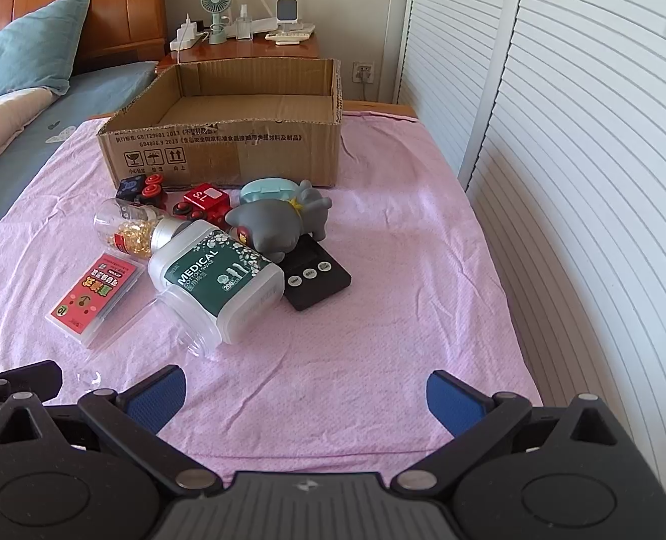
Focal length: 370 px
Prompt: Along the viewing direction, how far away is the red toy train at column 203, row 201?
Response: roughly 31.9 centimeters

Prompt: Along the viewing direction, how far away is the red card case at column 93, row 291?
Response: roughly 26.5 centimeters

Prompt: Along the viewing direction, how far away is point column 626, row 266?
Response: roughly 33.8 centimeters

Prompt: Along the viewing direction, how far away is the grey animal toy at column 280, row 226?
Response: roughly 27.3 centimeters

